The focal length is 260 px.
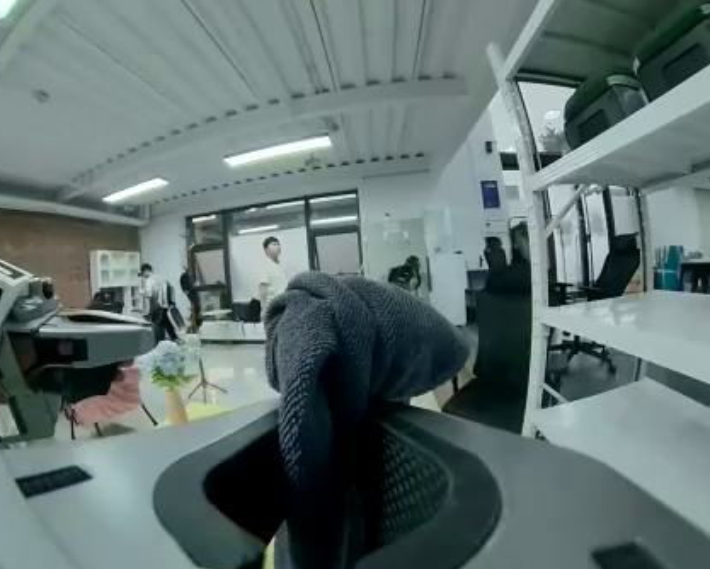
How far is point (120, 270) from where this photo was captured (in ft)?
11.945

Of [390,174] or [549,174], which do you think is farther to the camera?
[390,174]

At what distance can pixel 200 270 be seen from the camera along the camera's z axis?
4431 mm

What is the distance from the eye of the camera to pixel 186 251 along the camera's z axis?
14.060 ft

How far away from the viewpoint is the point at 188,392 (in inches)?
93.99

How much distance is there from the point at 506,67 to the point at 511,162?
13.554 ft

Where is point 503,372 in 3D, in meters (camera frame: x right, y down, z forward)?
(0.900, 0.533, 1.436)

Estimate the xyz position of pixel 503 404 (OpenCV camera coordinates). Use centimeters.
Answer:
(80.1, 64.6, 124.2)

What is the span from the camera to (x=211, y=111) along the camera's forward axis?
6.591ft

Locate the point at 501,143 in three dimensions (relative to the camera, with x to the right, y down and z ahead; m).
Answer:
(2.615, -2.421, 3.899)

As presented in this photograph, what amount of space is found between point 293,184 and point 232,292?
2.257 m

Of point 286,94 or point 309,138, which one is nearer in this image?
point 286,94

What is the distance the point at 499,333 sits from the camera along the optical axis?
1485 millimetres

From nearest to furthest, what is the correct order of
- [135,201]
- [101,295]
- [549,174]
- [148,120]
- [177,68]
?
[549,174] → [177,68] → [148,120] → [101,295] → [135,201]

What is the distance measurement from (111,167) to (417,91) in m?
3.732

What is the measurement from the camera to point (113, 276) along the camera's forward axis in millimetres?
3495

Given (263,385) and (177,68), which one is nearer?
(177,68)

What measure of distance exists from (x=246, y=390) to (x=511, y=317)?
257.9cm

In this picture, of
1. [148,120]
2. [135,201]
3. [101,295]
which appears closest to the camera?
[148,120]

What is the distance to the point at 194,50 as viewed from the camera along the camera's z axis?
1.248 metres

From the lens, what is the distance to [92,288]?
10.409ft

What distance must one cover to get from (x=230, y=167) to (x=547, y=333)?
4130 mm

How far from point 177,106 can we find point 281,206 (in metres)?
2.516
